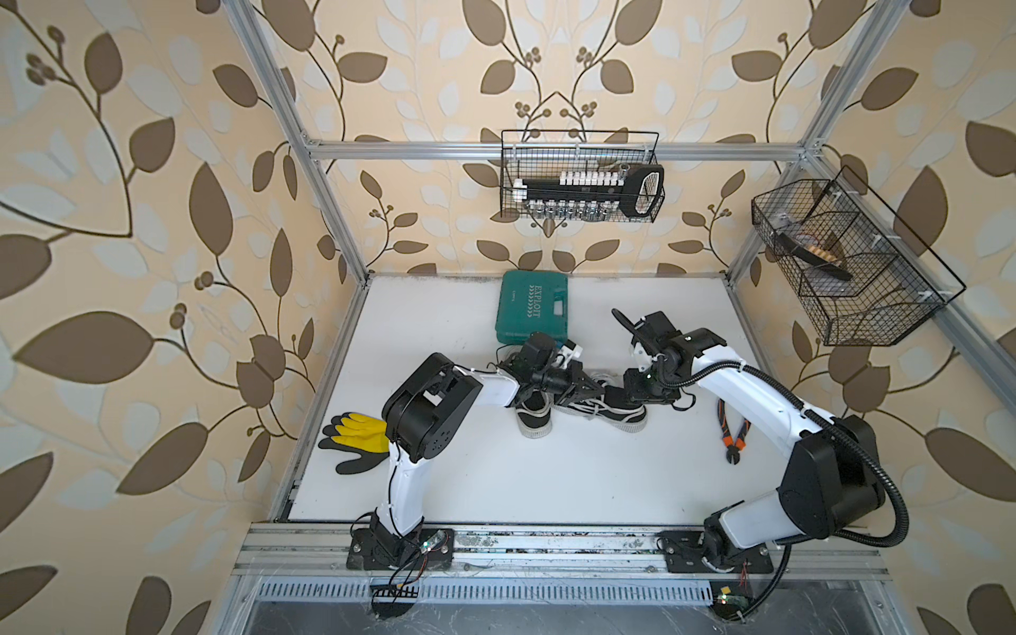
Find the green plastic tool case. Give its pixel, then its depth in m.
(532, 302), 1.092 m
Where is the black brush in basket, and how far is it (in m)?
(808, 247), 0.766 m
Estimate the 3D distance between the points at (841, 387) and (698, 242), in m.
0.523
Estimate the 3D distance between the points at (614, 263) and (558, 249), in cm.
18.7
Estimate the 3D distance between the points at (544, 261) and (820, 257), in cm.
69.8
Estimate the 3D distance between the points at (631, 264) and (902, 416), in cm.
71.8
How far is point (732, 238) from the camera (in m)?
1.160
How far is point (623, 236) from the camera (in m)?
1.158
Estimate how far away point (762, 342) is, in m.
1.128
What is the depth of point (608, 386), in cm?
90.9
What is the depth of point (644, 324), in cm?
71.0
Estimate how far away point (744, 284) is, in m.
1.230
